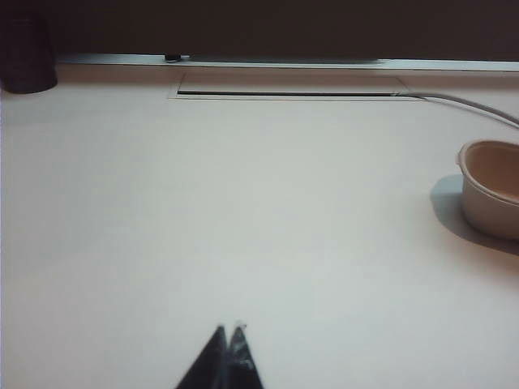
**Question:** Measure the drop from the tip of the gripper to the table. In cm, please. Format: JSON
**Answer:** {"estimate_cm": 12.2}

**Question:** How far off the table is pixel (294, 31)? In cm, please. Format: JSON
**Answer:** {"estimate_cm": 6.4}

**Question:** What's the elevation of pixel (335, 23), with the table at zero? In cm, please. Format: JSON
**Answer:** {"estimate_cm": 7.9}

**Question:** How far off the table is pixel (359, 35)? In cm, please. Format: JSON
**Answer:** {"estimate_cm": 6.1}

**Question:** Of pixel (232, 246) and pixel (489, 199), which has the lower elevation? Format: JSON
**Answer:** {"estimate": "pixel (232, 246)"}

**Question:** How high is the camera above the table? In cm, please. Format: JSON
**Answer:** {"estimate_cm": 20.9}

